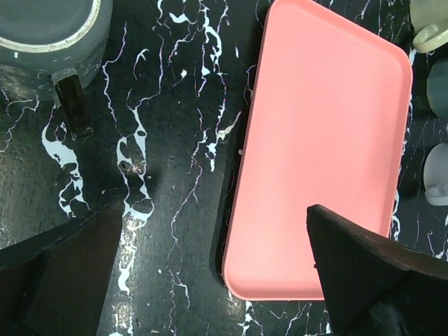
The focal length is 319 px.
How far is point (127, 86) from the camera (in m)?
0.261
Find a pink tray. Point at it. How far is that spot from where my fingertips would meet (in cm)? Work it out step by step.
Where the fingertips would meet: at (215, 211), depth: about 14.9 cm
Pink tray: at (324, 134), depth: about 35.2 cm
Ahead = object depth - fingertip depth = 35.2 - 14.9 = 20.3 cm
Right of the fingertips: about 11.9 cm
Down from the fingertips: about -5.8 cm
Straight-line distance = sqrt(ahead^2 + right^2 + down^2) = sqrt(20.3^2 + 11.9^2 + (-5.8)^2) = 24.2 cm
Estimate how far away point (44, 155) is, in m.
0.237
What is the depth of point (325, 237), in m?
0.124
